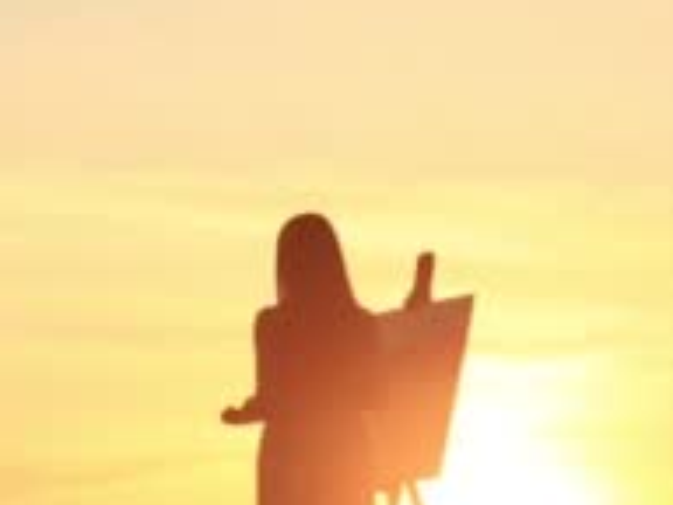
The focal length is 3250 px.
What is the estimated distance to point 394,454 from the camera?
14437 mm

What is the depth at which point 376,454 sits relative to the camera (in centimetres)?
1404

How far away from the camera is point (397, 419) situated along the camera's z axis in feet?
46.9

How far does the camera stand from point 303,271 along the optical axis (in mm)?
13181

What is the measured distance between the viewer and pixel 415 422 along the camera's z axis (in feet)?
47.2

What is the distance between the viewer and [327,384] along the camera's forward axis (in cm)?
1349
